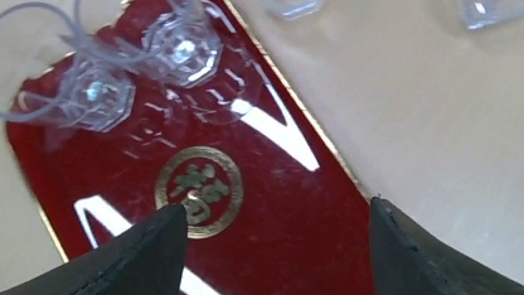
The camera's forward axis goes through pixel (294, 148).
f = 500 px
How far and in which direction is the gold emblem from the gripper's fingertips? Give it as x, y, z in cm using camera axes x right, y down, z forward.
(-5.1, -0.1, 15.1)
